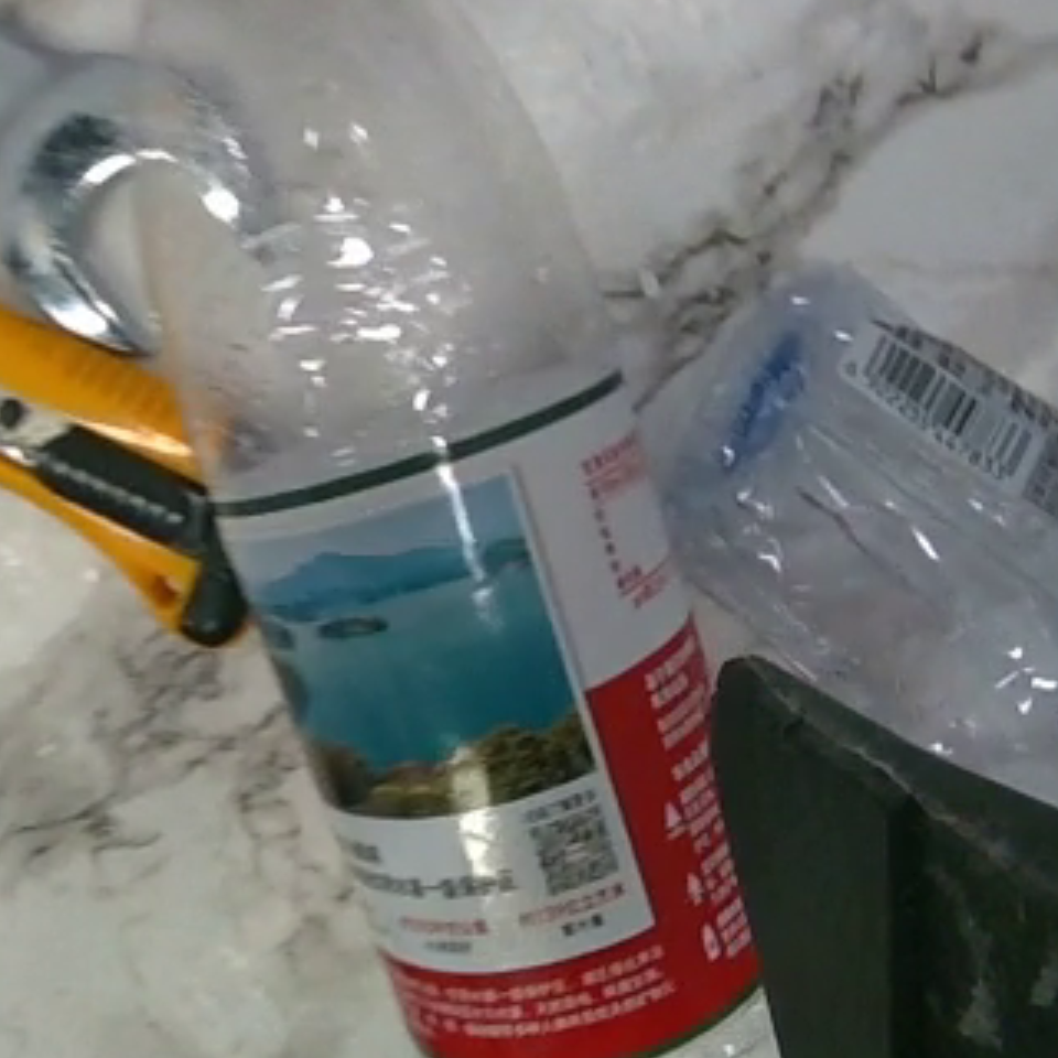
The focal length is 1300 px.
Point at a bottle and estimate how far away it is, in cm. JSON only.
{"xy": [385, 332], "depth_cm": 16.8}
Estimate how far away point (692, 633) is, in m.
0.19
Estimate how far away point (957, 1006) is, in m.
0.09
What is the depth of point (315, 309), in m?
0.17
